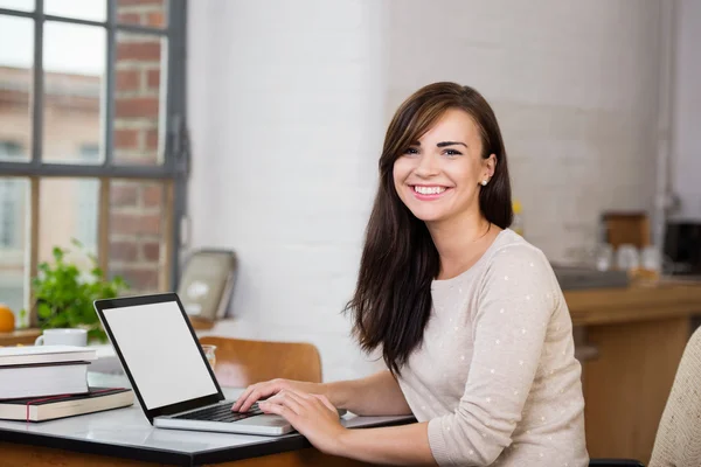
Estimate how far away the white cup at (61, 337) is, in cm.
329.4
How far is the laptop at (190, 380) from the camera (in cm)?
299.5
